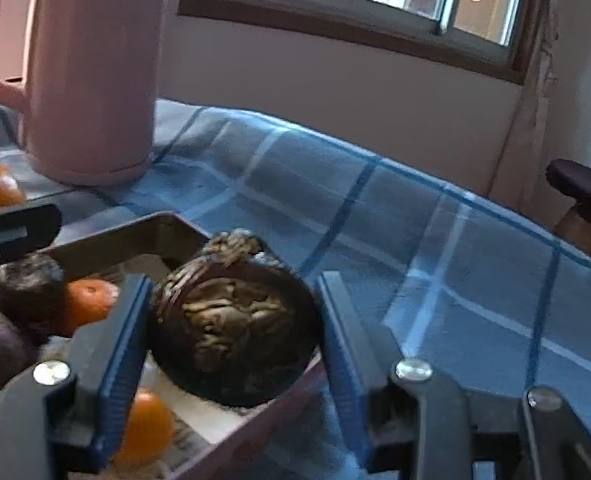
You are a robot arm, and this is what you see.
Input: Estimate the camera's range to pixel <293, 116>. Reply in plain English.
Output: Approximately 1.42 m.
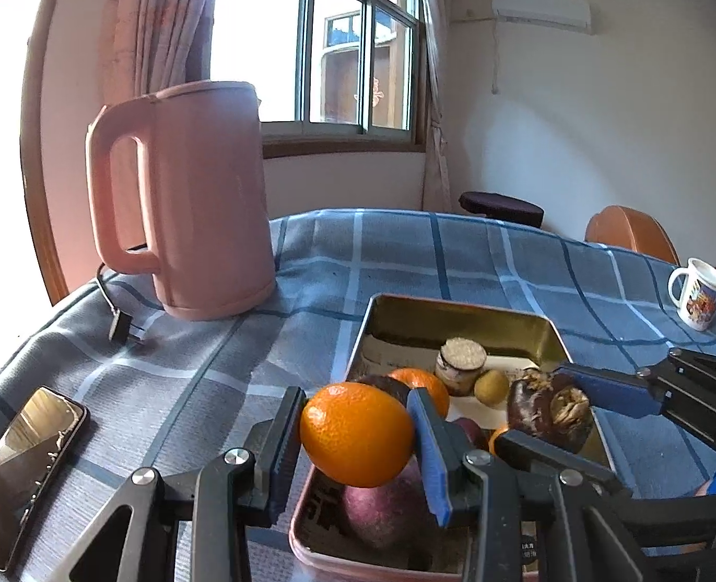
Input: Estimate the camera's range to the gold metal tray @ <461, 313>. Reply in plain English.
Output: Approximately 0.24 m.
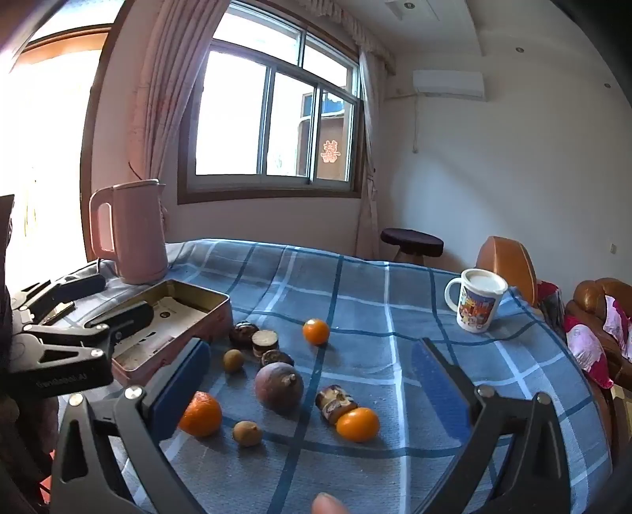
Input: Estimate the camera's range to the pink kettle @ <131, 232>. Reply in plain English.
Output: Approximately 0.42 m.
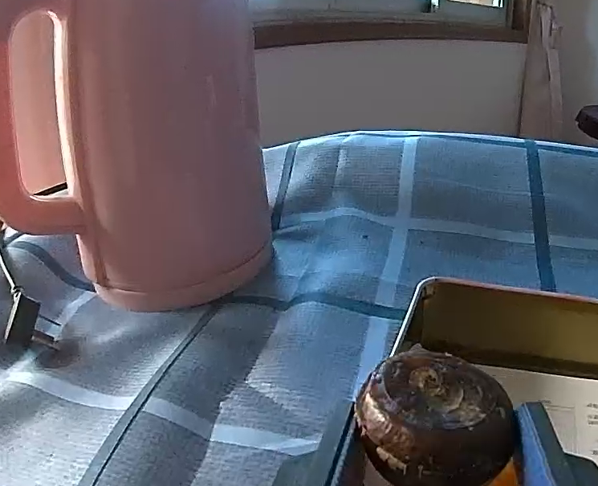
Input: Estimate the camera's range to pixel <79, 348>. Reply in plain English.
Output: Approximately 0.26 m.
